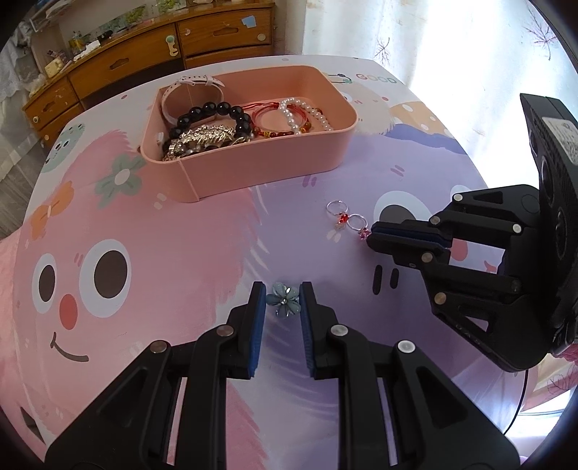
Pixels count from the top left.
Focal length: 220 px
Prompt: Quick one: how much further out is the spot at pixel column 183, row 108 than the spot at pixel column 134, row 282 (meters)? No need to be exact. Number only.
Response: 0.06

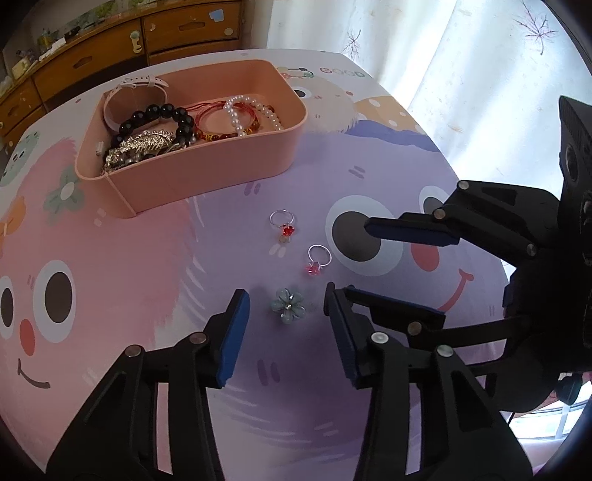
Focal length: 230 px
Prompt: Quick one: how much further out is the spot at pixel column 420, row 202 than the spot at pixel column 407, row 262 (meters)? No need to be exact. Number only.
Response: 0.03

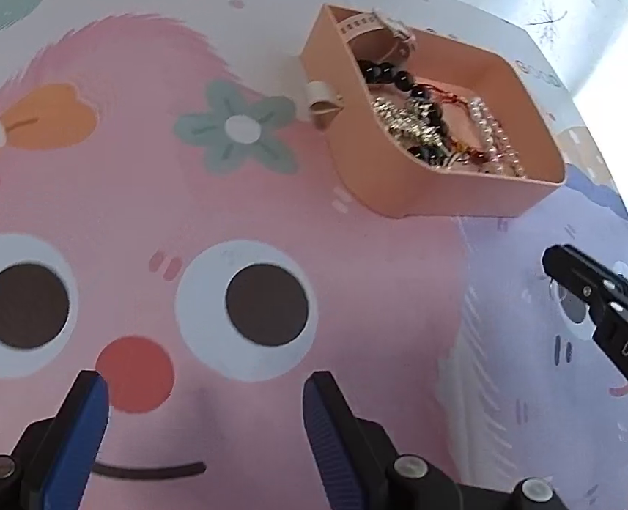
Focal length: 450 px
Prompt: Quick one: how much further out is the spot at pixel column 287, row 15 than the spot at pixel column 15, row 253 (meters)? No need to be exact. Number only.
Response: 0.15

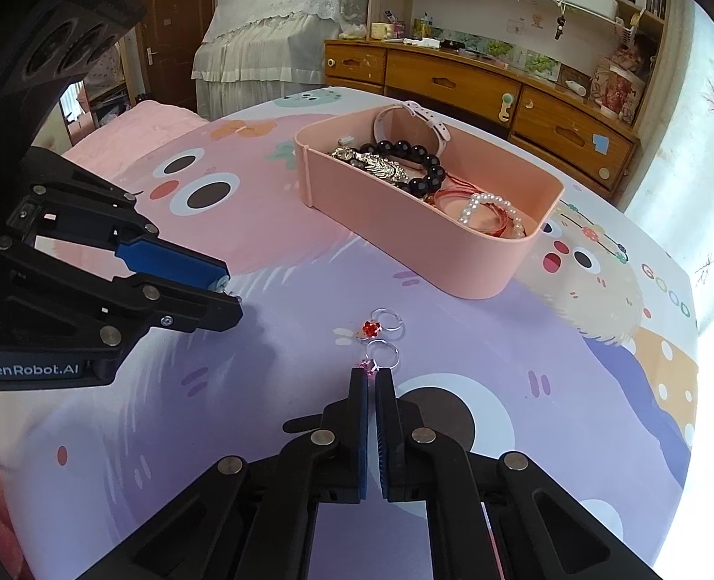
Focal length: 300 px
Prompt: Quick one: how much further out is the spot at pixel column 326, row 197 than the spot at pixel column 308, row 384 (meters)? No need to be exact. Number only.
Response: 0.07

